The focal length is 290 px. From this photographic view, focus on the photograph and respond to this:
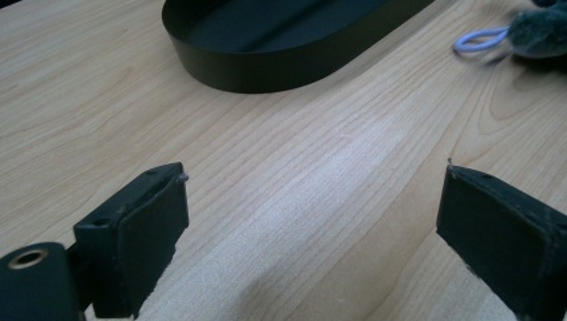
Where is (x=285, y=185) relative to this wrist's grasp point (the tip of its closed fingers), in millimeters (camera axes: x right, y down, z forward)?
(-9, 6, 36)

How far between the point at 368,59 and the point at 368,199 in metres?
0.11

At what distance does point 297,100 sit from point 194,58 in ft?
0.24

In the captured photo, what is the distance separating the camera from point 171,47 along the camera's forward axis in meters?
0.24

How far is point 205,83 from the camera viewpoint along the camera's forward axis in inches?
7.96

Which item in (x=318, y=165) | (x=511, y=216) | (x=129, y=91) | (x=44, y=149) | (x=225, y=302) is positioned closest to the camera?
(x=511, y=216)

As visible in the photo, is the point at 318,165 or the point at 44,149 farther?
the point at 44,149

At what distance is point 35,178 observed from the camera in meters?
0.17

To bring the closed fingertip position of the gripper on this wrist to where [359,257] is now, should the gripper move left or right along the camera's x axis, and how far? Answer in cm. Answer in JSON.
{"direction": "right", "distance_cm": 2.2}

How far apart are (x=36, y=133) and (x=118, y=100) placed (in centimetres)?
5.5

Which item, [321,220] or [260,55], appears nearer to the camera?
[321,220]

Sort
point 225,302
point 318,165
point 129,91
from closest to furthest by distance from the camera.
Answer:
1. point 225,302
2. point 318,165
3. point 129,91

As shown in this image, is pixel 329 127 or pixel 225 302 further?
pixel 329 127

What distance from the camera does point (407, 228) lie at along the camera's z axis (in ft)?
0.42

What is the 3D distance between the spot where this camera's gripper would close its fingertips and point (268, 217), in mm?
38

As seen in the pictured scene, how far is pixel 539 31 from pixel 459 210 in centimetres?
12.8

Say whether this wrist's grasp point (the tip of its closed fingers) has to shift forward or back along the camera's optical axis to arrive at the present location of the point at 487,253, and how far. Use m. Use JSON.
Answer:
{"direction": "back", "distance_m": 0.037}

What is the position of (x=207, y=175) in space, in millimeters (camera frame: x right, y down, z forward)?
(-40, 9, 157)

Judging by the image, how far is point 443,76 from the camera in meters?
0.18

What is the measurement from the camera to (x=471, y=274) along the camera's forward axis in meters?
0.11

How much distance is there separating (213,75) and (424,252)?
15.7 centimetres

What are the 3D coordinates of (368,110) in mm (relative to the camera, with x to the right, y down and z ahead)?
(51, -30, 172)

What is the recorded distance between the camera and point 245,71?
0.18m

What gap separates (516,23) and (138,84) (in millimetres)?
237

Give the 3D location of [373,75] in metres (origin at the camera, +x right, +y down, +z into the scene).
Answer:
(0.060, -0.055, 0.190)

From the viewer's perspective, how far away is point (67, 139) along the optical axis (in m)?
0.18

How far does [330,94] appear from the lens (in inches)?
7.25
